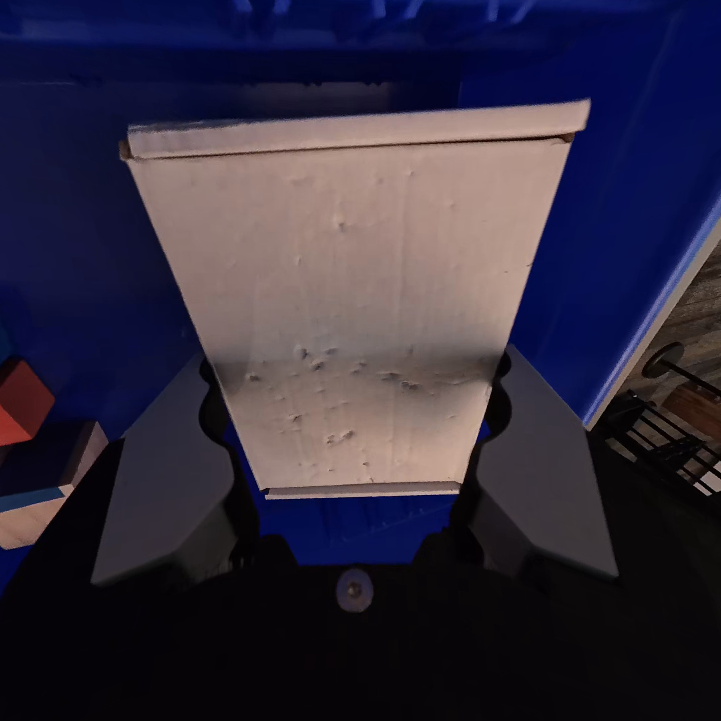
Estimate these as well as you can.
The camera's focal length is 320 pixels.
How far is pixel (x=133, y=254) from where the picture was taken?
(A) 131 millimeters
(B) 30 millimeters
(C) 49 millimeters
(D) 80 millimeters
A

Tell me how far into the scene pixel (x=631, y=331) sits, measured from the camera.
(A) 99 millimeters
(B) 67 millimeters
A

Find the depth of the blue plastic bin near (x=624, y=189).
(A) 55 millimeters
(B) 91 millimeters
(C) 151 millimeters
B

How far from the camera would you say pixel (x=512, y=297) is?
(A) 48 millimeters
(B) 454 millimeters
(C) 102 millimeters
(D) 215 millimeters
C

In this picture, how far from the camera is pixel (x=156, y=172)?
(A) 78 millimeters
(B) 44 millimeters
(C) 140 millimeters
A

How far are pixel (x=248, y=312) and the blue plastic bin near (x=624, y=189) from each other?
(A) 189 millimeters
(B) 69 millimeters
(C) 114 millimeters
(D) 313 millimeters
C

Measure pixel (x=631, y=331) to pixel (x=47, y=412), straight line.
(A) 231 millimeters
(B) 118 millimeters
A

